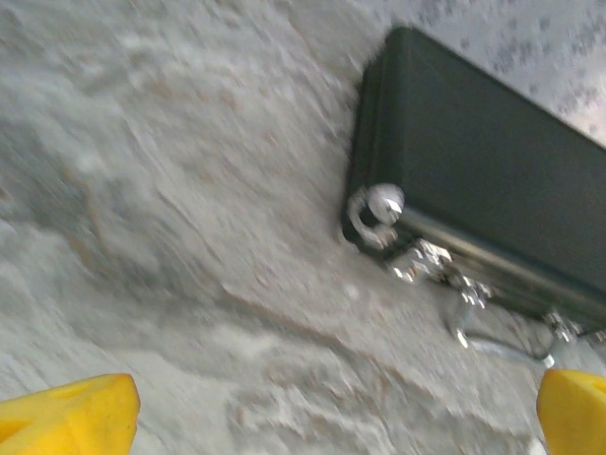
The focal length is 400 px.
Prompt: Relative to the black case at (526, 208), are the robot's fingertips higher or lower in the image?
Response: lower

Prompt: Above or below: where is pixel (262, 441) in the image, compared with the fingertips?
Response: below

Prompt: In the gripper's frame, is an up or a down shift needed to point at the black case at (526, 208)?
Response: down

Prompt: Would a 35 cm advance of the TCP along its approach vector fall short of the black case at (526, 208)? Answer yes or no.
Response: no

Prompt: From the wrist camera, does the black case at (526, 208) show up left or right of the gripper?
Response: right

